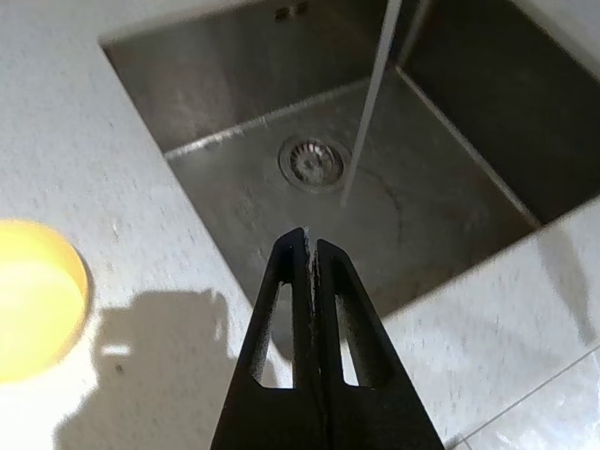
Q1. Is the drain strainer's width under 50 mm?
A: No B: Yes
A1. A: No

